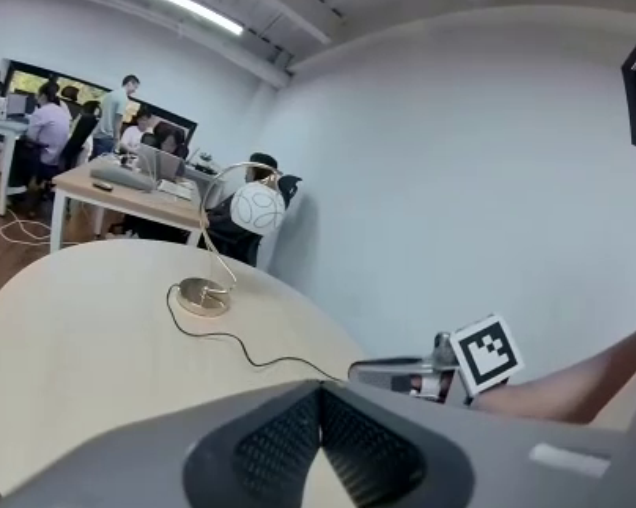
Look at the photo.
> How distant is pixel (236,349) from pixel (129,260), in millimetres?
Around 414 millimetres.
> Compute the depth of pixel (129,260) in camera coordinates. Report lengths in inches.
Around 22.6 inches.
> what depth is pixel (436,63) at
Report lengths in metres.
Around 1.183 metres.
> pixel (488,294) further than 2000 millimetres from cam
No.
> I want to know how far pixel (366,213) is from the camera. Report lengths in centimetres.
Around 134.6 centimetres.
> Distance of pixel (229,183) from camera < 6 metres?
Yes.
